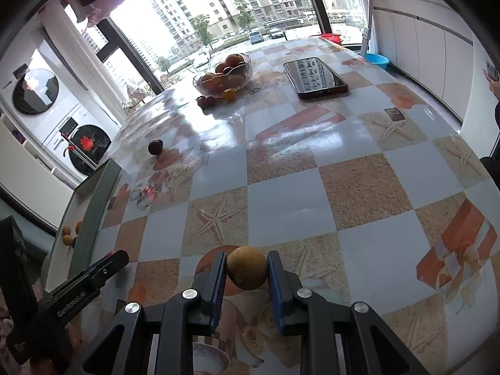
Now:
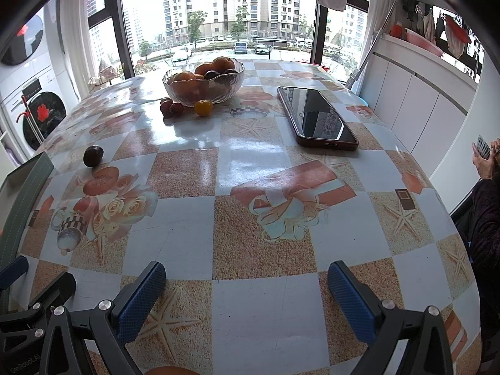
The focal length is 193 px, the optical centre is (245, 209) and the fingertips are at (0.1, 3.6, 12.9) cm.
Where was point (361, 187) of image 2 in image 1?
[351, 113]
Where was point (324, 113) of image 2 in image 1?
[320, 72]
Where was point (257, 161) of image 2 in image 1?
[271, 116]
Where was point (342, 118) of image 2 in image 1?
[334, 71]
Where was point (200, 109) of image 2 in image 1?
[227, 96]
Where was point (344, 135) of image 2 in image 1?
[336, 82]
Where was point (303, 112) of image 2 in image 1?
[304, 76]
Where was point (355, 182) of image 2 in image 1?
[345, 111]
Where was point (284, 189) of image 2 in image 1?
[290, 127]
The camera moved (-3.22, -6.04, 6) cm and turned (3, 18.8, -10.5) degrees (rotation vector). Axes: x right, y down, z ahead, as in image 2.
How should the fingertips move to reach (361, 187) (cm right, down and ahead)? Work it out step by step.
Same point in image 1: (351, 113)
Lens distortion: too large to triangulate
Depth ≈ 15.2 cm
Right of the camera ≈ 10.6 cm
Down from the camera ≈ -2.0 cm
Offset = (right, down, depth) − fingertips = (10.6, -2.0, 15.2) − (0.1, 3.6, 12.9) = (10.5, -5.6, 2.3) cm
Between the fingers? no
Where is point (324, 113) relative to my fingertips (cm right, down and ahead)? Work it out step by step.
Same point in image 1: (320, 72)
Lens distortion: too large to triangulate
Depth ≈ 21.3 cm
Right of the camera ≈ 10.3 cm
Down from the camera ≈ -12.4 cm
Offset = (right, down, depth) − fingertips = (10.3, -12.4, 21.3) − (0.1, 3.6, 12.9) = (10.2, -16.0, 8.4) cm
Between the fingers? no
